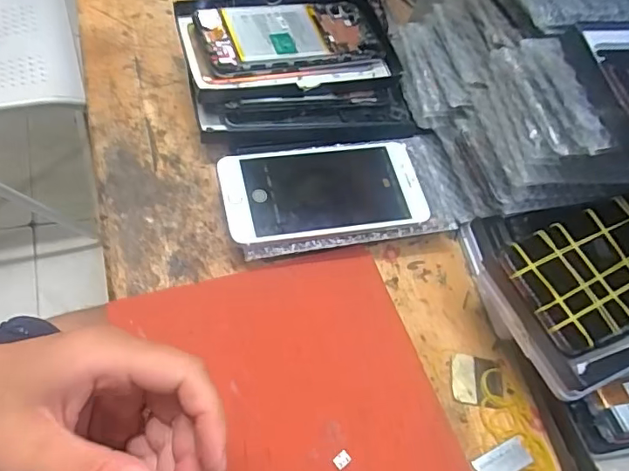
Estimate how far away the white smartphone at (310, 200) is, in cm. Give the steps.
Edges: (222, 203), (418, 180)
Real size across the view ≈ 15.3 cm
Apparent size = √((418 − 222)² + (203 − 180)²) = 197 px
Focal length ≈ 510 px
Distance from the camera = focal length × real size / apparent size = 510 × 15.3 / 197 = 39.6 cm
